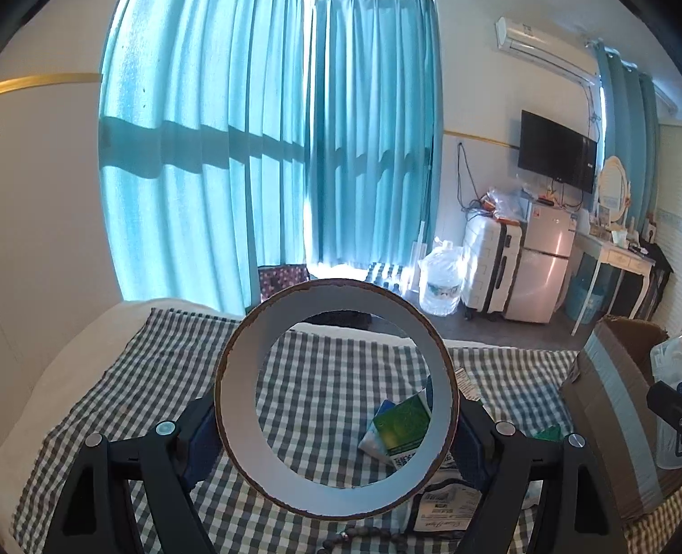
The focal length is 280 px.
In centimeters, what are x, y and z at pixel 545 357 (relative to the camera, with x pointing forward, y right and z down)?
(39.2, 37.5, 13.7)

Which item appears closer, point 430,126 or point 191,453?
point 191,453

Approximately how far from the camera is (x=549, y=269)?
1.421 meters

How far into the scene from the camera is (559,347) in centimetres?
133.2

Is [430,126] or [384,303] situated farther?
[430,126]

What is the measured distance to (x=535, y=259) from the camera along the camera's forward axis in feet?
4.663

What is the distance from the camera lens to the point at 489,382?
0.362 m

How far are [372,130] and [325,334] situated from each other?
1.748 meters

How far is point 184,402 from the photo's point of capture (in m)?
0.319

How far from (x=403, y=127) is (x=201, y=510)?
2081 mm

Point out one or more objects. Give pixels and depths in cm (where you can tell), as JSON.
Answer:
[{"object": "white packet", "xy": [443, 508], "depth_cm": 18.5}, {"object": "checkered cloth", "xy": [143, 373], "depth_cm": 34.7}, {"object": "bead bracelet", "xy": [364, 542]}, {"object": "tape roll", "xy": [237, 423], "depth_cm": 8.4}, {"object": "jar", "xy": [677, 373]}, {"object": "cardboard box", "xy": [616, 396]}]

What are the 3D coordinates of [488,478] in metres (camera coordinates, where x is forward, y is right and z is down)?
(0.053, 0.041, 0.053)

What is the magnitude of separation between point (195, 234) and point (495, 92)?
6.623 feet

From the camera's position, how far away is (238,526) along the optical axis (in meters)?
0.180

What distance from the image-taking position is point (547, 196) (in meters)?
1.456

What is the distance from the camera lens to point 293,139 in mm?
1633

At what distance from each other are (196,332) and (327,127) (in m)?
1.788

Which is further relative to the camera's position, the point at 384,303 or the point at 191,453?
the point at 384,303
